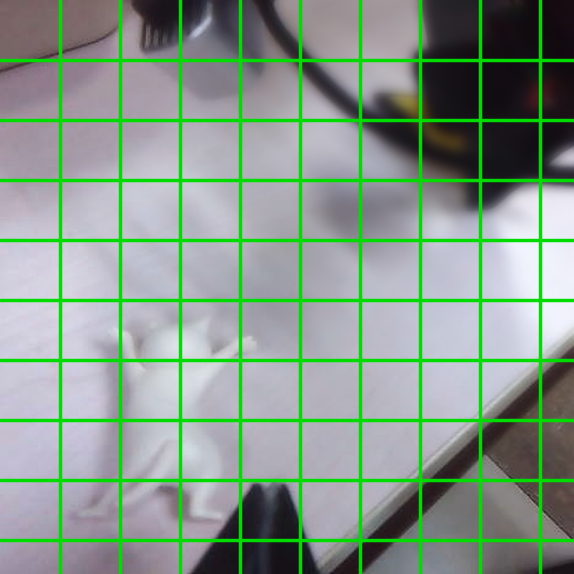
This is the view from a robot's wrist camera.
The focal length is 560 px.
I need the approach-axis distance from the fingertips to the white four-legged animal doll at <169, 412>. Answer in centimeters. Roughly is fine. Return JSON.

{"estimate_cm": 5}

